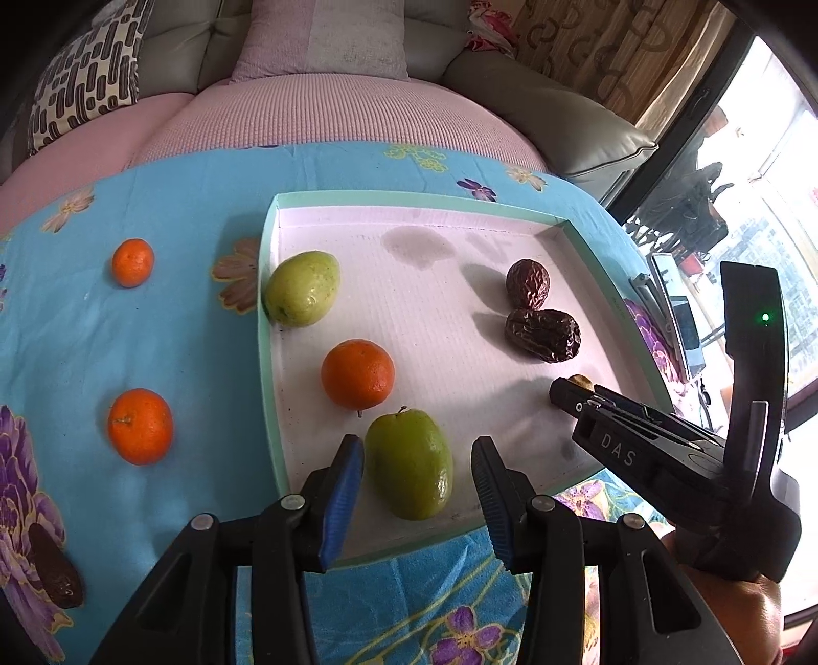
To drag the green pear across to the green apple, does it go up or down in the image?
down

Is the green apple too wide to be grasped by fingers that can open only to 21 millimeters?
yes

